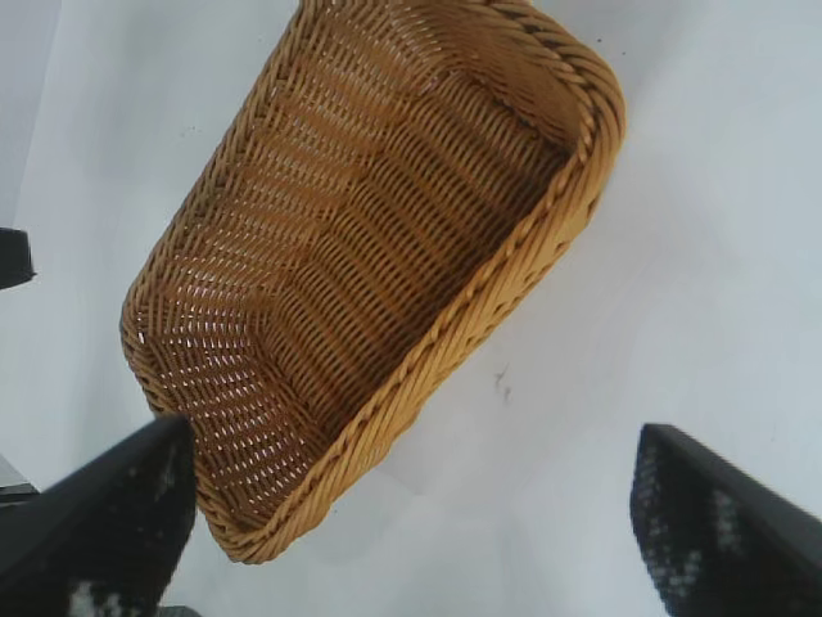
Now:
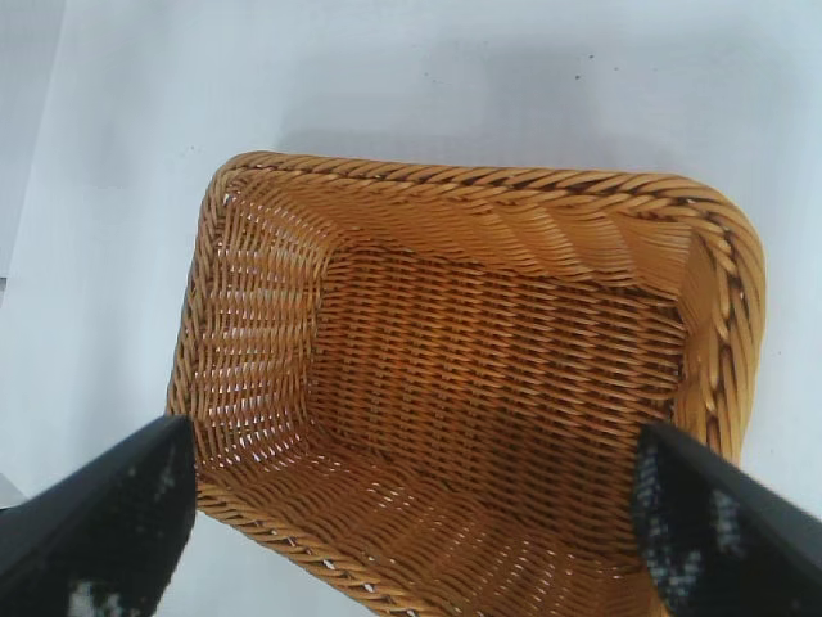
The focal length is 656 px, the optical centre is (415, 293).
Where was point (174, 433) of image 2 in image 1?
on the gripper
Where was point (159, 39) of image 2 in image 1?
[157, 18]
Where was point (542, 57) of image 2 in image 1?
hidden
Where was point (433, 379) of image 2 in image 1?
hidden
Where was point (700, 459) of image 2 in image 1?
on the gripper
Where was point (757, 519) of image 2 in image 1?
on the gripper
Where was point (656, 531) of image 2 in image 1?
on the gripper
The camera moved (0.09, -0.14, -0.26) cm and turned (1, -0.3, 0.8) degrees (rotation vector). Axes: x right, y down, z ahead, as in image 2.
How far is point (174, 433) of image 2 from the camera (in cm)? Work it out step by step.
Same point in image 1: it moves with the camera, so can't triangulate
Depth ≈ 11.0 cm
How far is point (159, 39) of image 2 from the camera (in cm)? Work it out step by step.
Same point in image 1: (157, 18)
Lens distortion: small
With the camera's turn undone = (157, 18) rotated by (-1, 0.3, -0.8) degrees = (159, 35)
Disparity in y = 35 - 39 = -4 px, too small to triangulate
Depth ≈ 55.6 cm
